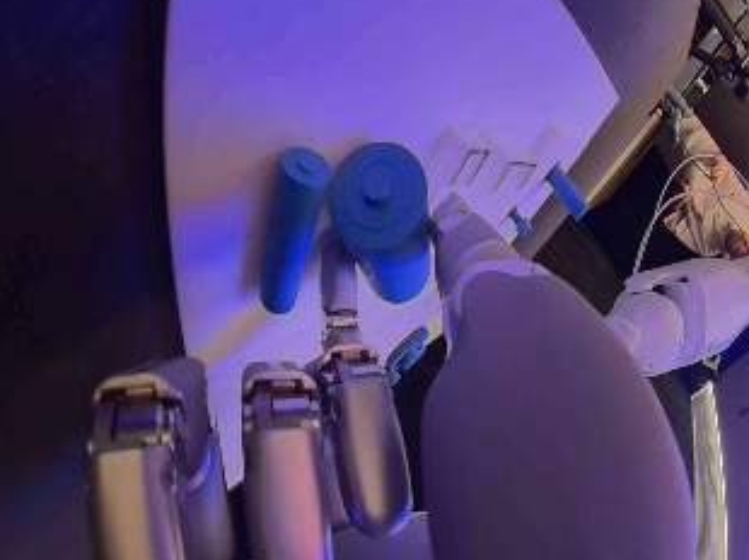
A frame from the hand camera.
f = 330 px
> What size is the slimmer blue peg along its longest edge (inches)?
approximately 1.9 inches
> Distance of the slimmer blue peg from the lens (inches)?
approximately 3.4 inches
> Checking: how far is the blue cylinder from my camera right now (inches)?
approximately 4.3 inches
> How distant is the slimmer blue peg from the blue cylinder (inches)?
approximately 1.3 inches
